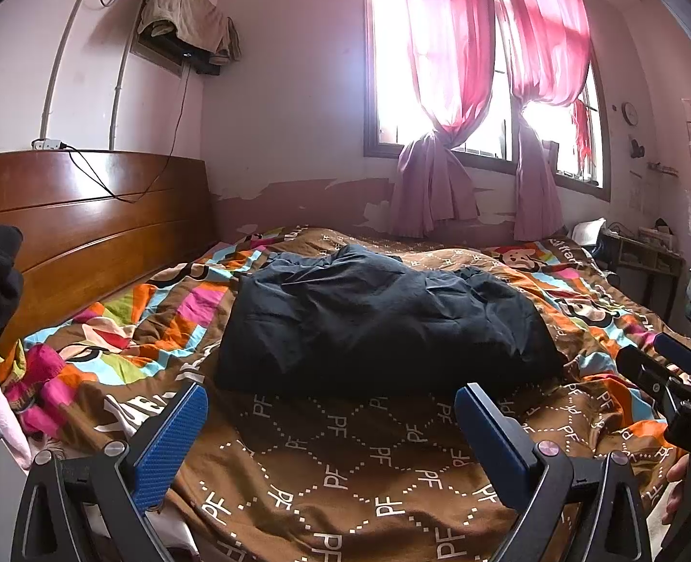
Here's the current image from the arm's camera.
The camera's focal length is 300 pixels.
Let me know the depth of point [407, 171]. Use cm. Tell me briefly.
Answer: 143 cm from the camera.
Check: point [175, 444] nearer than 11 cm to camera?
Answer: Yes
Please identify which of point [475, 301] and point [497, 254] is nearest the camera. Answer in a sentence.
Answer: Point [475, 301] is closer.
what's the real distance point [497, 254] to point [475, 301]
Use cm. Tell me briefly.
Answer: Looks like 104 cm.
Let me know the depth of point [256, 172]. Use cm. Answer in a sentence.
Answer: It's about 152 cm away.
What is the distance between the camera and point [280, 94]? Use cm. Answer in a sentence.
Answer: The depth is 139 cm.
What's the range from the camera to point [231, 376]? Use cm. Tell me briefly.
Answer: 33 cm, roughly.
I need the actual distance from point [175, 444] to point [280, 94], not the on-screen one. Use cm. Tell me briefly.
Answer: Close to 173 cm.
